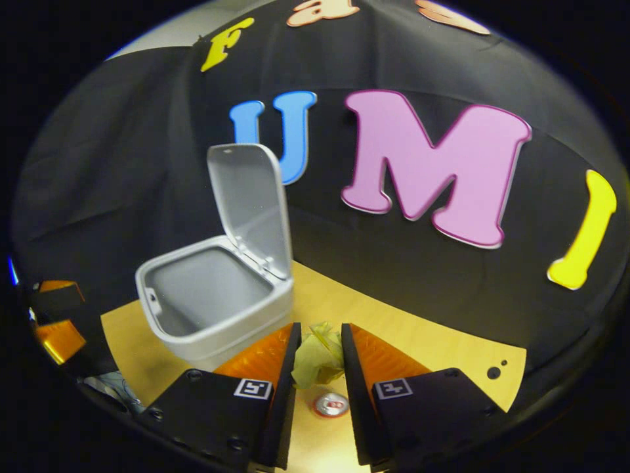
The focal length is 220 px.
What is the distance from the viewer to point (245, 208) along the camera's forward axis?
27.7 cm

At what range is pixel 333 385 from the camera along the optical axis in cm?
33.8

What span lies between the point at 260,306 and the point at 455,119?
44.2cm

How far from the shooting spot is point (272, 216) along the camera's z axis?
9.04 inches

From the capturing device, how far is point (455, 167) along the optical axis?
29.0cm

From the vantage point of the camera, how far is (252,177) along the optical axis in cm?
22.5

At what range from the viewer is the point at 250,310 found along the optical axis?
20.9cm

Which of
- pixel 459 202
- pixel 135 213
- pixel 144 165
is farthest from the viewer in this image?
pixel 135 213

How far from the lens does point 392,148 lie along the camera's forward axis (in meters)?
0.347

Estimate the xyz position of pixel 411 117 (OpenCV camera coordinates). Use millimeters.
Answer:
(174, -245, 292)

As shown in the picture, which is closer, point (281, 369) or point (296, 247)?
point (281, 369)

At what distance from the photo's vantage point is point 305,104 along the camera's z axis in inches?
15.51

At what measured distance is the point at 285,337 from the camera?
11.8 cm

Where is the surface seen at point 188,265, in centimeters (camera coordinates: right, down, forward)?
(-24.0, 6.1, 33.9)

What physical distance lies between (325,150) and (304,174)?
101 mm

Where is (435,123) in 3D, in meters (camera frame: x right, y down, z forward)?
(0.211, -0.226, 0.272)

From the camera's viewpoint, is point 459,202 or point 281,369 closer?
point 281,369

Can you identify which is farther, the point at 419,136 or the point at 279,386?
the point at 419,136

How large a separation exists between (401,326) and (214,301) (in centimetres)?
49.6

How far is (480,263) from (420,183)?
0.230 metres

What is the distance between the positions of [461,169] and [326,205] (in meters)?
0.334

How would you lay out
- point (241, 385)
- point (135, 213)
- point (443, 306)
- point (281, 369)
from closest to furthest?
1. point (241, 385)
2. point (281, 369)
3. point (443, 306)
4. point (135, 213)

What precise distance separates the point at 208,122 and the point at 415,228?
0.746 m
